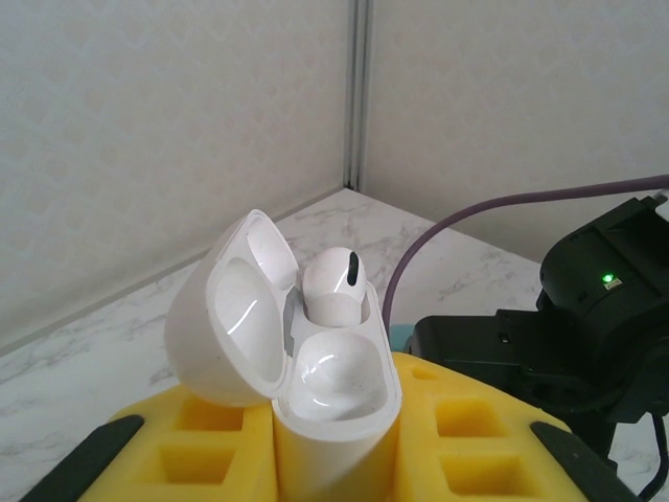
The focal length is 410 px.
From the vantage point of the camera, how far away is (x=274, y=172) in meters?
0.78

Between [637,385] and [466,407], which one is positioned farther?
[637,385]

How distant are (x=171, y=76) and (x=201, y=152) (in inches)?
4.65

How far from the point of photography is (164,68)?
54.2cm

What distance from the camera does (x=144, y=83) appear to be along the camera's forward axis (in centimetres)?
53.0

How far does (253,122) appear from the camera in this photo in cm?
69.5

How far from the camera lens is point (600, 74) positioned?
580 mm

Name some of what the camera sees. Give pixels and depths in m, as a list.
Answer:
- glossy white charging case (335, 387): 0.072 m
- lid (235, 314): 0.067 m

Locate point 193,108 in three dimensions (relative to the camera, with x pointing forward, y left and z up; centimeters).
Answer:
(59.9, 20.2, 20.9)

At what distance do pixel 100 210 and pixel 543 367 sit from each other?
1.823 ft

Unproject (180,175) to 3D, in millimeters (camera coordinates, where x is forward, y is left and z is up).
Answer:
(626, 232, 116)

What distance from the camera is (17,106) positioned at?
1.435 feet

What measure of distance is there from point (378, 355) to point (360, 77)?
84.2cm

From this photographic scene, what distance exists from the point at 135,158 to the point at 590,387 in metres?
0.57

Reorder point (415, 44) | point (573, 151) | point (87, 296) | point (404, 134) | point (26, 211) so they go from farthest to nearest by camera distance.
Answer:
point (404, 134) → point (415, 44) → point (573, 151) → point (87, 296) → point (26, 211)

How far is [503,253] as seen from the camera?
0.70m

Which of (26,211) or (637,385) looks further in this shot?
(26,211)

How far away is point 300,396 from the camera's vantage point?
69 millimetres
